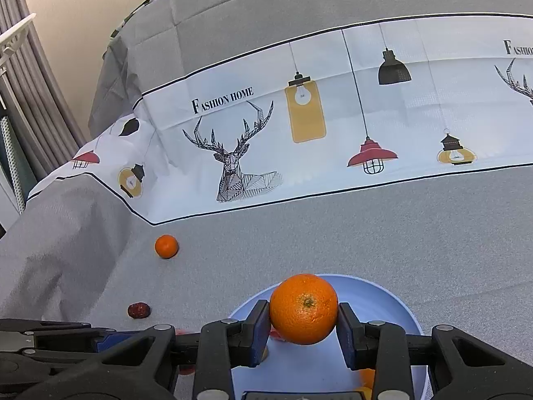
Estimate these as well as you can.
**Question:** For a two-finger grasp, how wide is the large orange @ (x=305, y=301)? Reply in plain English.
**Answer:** To fit around the large orange @ (x=305, y=301), the fingers should spread 3.0 cm.

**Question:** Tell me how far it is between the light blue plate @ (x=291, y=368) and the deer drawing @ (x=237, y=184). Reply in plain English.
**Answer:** The light blue plate @ (x=291, y=368) and the deer drawing @ (x=237, y=184) are 36.1 cm apart.

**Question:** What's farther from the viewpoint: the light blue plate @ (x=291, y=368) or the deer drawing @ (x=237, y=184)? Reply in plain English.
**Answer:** Comparing the deer drawing @ (x=237, y=184) and the light blue plate @ (x=291, y=368), the more distant object is the deer drawing.

